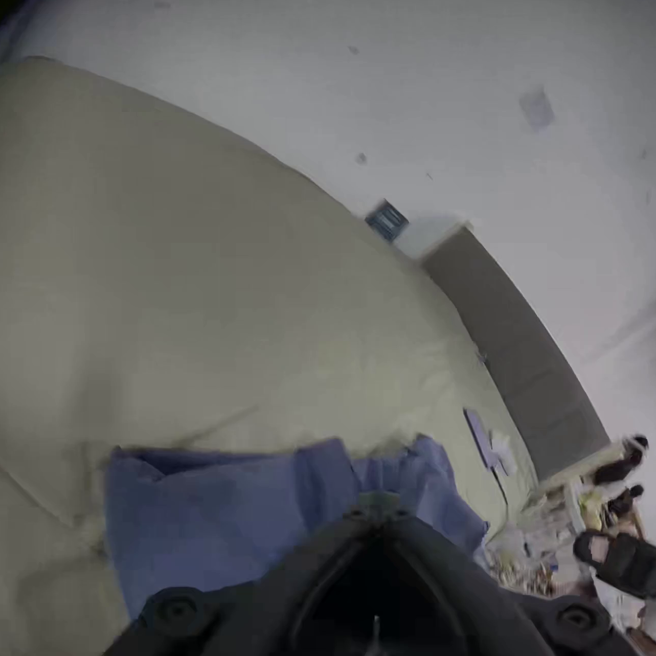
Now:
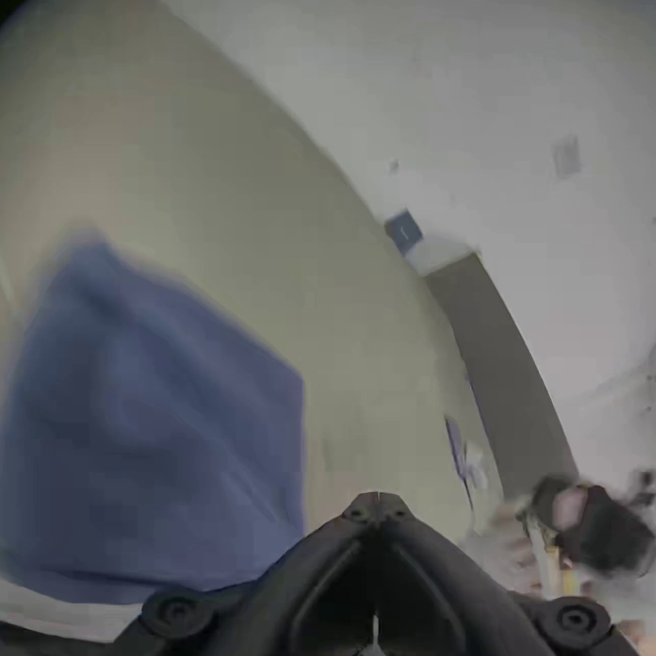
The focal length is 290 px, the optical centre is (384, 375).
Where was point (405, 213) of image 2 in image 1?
[384, 203]
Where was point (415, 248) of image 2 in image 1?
[402, 234]
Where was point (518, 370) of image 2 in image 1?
[531, 342]
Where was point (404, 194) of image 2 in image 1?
[379, 186]
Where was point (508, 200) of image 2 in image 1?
[487, 166]
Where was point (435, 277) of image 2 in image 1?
[429, 259]
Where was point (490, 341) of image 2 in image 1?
[497, 316]
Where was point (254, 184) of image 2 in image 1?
[207, 222]
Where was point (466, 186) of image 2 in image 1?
[440, 161]
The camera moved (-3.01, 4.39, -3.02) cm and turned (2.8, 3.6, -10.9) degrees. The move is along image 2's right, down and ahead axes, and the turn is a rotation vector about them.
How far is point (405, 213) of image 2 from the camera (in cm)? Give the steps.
Match in image 1: (384, 203)
Lens distortion: too large to triangulate
Estimated depth ≈ 117.0 cm
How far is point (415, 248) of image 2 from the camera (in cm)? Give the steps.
Match in image 1: (402, 234)
Lens distortion: too large to triangulate
Estimated depth ≈ 134.8 cm
